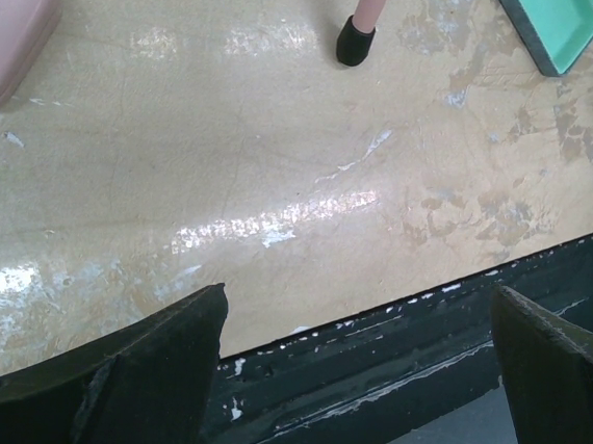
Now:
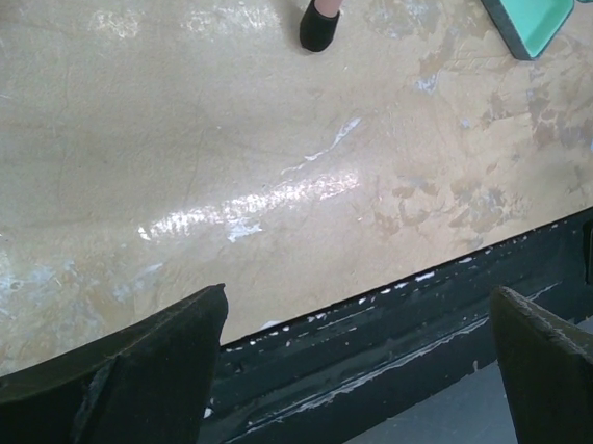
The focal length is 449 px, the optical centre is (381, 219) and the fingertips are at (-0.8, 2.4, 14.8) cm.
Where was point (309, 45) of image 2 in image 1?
[345, 60]
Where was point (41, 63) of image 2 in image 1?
[101, 75]
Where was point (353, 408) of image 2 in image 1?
[378, 417]
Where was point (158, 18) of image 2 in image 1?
[207, 33]
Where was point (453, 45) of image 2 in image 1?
[482, 61]
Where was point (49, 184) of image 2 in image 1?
[102, 187]
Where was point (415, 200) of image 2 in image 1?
[443, 212]
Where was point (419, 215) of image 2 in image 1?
[447, 227]
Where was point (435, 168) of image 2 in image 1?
[463, 181]
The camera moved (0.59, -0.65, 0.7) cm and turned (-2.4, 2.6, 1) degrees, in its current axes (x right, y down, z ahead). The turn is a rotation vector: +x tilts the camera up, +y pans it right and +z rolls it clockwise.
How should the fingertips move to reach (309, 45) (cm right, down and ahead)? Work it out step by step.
Match in image 1: (345, 60)
Lens distortion: small
Corrected for the turn = (345, 60) rotated by (2.4, -2.6, -1) degrees = (321, 39)
Shift in x = 321 - 309 = 12 px
Pixels from centre = 321 - 381 = -60 px
Depth = (focal length * move right - pixels from centre * move ahead) / shift = (449 * 0.59 - (-60) * 0.7) / 12 = (264.91 - (-42)) / 12 = 306.91 / 12 = 25.6 cm
Right of the camera = (x - centre x) * depth / focal length = (309 - 381) * 25.6 / 449 = -4.1 cm
Down from the camera = (y - centre y) * depth / focal length = (45 - 219) * 25.6 / 449 = -9.9 cm
Offset = (right, down, depth) - fingertips = (-4.1, -9.9, 25.6) - (-0.8, 2.4, 14.8) = (-3.3, -12.3, 10.8) cm
Is that point where the fingertips would close? no
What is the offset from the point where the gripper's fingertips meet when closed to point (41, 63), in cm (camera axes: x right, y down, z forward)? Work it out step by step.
Match in image 1: (101, 75)
Lens distortion: small
Corrected for the turn = (101, 75) rotated by (2.4, -2.6, -1) degrees = (65, 55)
Shift in x = 65 - 41 = 24 px
Pixels from centre = 65 - 381 = -316 px
Depth = (focal length * move right - pixels from centre * move ahead) / shift = (449 * 0.59 - (-316) * 0.7) / 24 = (264.91 - (-221.2)) / 24 = 486.11 / 24 = 20.3 cm
Right of the camera: about -15.7 cm
Down from the camera: about -7.1 cm
Offset = (right, down, depth) - fingertips = (-15.7, -7.1, 20.3) - (-0.8, 2.4, 14.8) = (-14.9, -9.5, 5.5) cm
Is that point where the fingertips would close? no
